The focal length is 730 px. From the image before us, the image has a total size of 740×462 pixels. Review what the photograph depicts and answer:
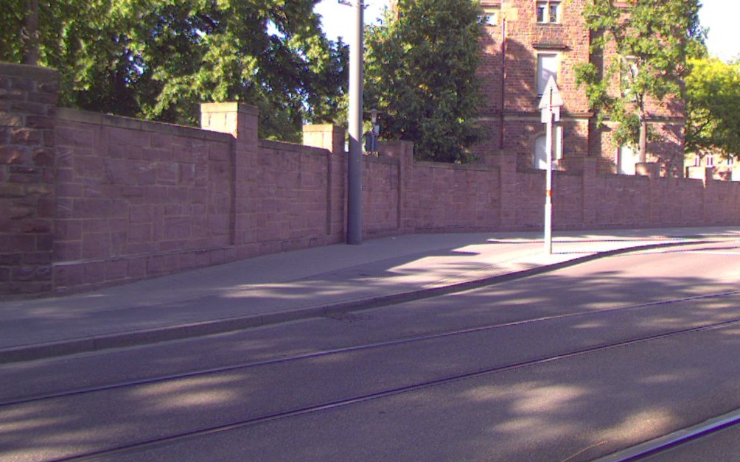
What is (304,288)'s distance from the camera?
388 inches

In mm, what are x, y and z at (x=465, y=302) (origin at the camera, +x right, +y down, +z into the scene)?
(1266, 909, 9693)

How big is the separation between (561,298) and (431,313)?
226 cm

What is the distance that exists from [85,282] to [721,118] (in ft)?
195

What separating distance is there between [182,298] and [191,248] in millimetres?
2963

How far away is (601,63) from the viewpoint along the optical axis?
40061mm

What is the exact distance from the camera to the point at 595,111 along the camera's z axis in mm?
40280

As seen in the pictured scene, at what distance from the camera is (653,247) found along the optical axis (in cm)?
1923

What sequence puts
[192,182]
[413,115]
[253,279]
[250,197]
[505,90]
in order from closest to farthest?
[253,279]
[192,182]
[250,197]
[413,115]
[505,90]

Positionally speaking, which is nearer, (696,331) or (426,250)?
(696,331)

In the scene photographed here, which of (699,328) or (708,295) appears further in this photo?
(708,295)

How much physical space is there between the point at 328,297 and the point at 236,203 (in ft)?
13.8

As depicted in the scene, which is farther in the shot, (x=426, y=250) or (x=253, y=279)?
(x=426, y=250)

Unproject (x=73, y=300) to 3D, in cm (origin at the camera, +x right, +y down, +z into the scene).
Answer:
(-350, 78, 856)

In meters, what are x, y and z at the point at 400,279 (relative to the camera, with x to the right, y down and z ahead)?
(0.47, 0.70, 11.04)

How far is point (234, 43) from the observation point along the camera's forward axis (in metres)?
31.4

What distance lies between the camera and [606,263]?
1515 cm

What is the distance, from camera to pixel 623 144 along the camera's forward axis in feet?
146

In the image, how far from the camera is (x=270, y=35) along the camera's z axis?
1328 inches

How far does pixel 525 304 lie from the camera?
9.82 meters

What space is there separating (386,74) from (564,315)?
20.1 meters

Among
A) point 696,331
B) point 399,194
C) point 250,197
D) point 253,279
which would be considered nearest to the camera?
point 696,331

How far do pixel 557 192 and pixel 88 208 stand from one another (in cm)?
2009
